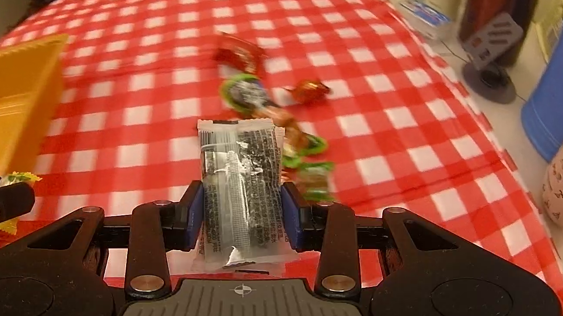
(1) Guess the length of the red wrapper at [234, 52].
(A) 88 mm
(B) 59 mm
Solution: (B)
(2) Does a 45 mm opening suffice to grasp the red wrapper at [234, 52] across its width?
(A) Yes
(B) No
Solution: (A)
